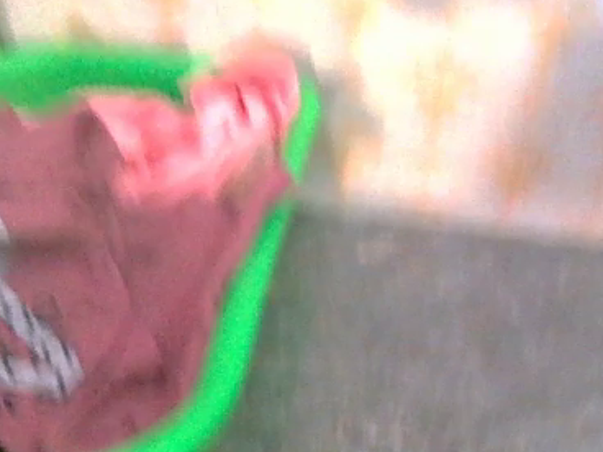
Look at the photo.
Distance from camera to the point at (438, 158) minus distance to the point at (538, 375): what is it? I need it in millimeters. Return JSON.
=> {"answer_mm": 147}
what is distance between the point at (217, 441) and the point at (228, 398)
I need it in millimeters. Return JSON.
=> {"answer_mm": 107}
What depth does the camera see the point at (554, 185) at? I need it in millimeters. Return JSON.
=> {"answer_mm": 522}
the depth at the point at (217, 441)? I need it in millimeters. Return JSON.
=> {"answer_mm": 336}
how far between the point at (554, 185) and the point at (438, 158)
I need it in millimeters. Return JSON.
=> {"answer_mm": 99}
What is the depth value of the point at (374, 264)? I need it in millimeters. Return JSON.
=> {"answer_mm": 465}
Is the point at (417, 40) less than 300 millimetres away from where the picture was taken? Return JSON.
=> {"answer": false}
